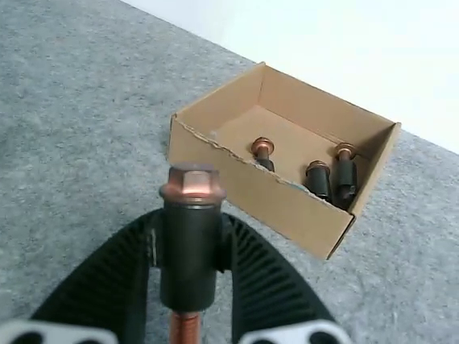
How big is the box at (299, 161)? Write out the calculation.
Actual size ~ 15.0 cm
Edges: (185, 107), (368, 194)
Apparent size = sqrt((368 - 185)**2 + (194 - 107)**2) = 203 px
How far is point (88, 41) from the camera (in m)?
0.470
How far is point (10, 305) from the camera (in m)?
0.197
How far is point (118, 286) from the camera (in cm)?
8.8
